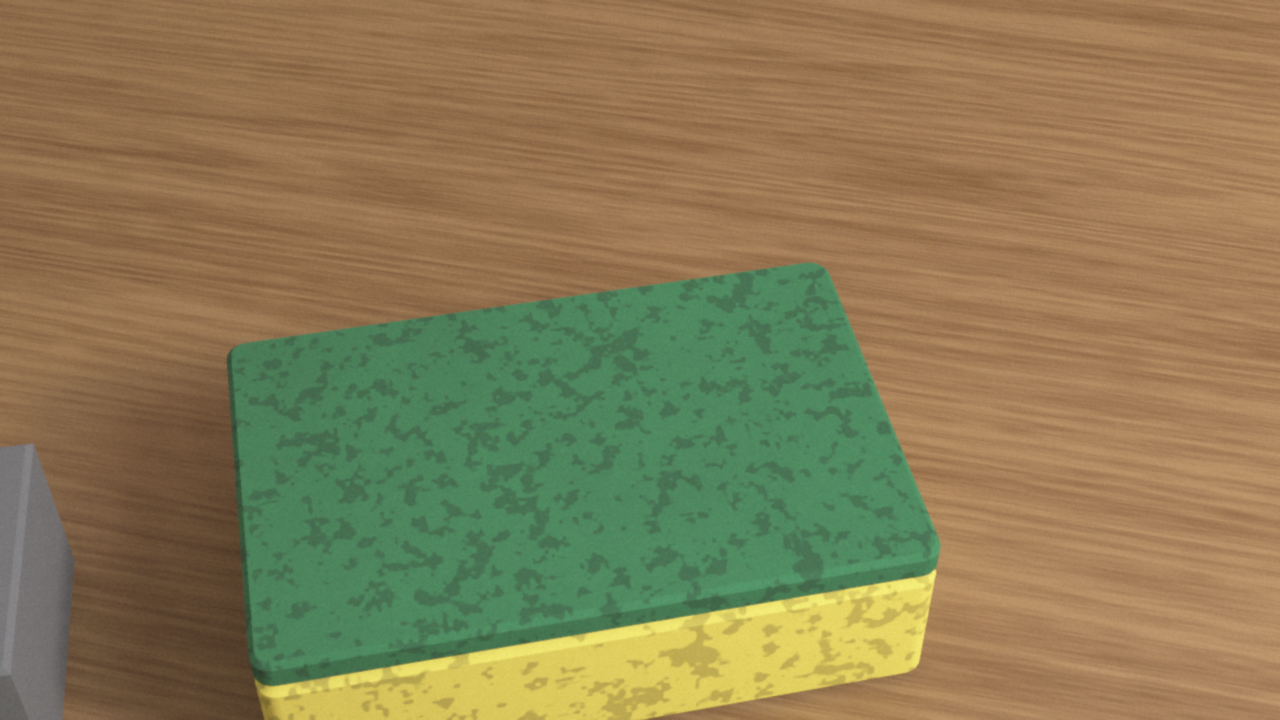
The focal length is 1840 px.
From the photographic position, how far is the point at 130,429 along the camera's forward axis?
358 millimetres

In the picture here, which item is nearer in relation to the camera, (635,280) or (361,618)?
(361,618)

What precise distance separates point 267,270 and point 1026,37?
0.193 m

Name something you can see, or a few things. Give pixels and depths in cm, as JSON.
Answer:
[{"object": "sponge", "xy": [576, 508], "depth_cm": 30.0}]

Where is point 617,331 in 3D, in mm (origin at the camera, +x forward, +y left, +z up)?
(329, 4, 5)

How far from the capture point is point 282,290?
386mm

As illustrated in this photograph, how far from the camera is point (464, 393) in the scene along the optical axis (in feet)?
1.045

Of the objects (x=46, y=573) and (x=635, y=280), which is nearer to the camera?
(x=46, y=573)

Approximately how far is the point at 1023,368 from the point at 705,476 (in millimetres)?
95

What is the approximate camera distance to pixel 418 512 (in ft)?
0.983

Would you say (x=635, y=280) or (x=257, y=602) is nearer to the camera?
(x=257, y=602)

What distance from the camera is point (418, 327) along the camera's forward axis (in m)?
0.330

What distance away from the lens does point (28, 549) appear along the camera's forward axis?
299mm

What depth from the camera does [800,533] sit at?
0.297 metres

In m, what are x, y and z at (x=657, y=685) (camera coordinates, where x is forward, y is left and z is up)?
(0.303, -0.003, -0.054)

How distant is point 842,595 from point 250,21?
23.6 centimetres

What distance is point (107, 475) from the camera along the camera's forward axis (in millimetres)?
350
